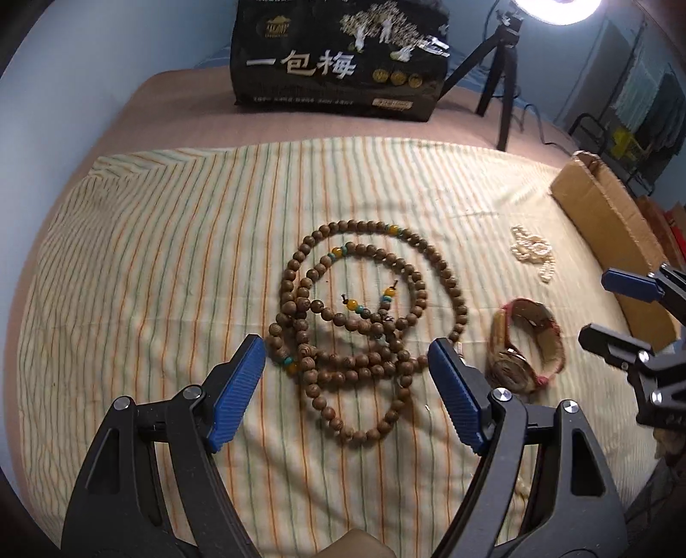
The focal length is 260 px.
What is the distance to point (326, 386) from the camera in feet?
0.39

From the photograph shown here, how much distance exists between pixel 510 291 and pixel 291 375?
0.502ft

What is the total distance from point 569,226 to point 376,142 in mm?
237

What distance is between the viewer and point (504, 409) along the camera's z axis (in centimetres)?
6.2

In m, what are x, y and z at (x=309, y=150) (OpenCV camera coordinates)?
(-0.028, -0.100, 0.203)

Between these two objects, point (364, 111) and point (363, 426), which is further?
point (364, 111)

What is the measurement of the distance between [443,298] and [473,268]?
1.43 inches

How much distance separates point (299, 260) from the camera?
14.8 centimetres

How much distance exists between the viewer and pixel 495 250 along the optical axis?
177 mm

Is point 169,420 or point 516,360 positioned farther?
point 516,360

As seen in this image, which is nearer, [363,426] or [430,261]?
[363,426]

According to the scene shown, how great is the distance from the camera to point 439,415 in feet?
0.38

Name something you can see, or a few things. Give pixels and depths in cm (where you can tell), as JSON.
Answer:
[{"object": "red-strapped watch", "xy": [528, 344], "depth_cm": 14.0}, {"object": "pearl strand", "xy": [534, 253]}, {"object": "black printed bag", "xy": [339, 60], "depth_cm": 20.7}, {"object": "striped cloth", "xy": [150, 258], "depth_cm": 13.5}, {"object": "ring-light tripod", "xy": [508, 80]}]

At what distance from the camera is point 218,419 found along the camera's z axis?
2.49 inches

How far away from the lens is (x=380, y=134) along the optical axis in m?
0.24

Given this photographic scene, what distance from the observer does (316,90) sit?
22.9 cm

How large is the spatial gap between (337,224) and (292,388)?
0.331 ft

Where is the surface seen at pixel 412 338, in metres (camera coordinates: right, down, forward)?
(0.038, 0.036, 0.137)
